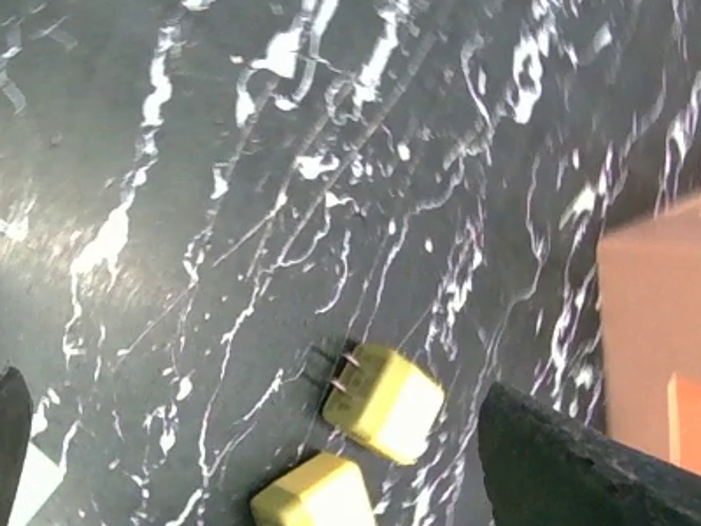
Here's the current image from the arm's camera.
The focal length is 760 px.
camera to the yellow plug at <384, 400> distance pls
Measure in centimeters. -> 33.5 cm.
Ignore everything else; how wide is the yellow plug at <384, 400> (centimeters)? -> 5.2 cm.
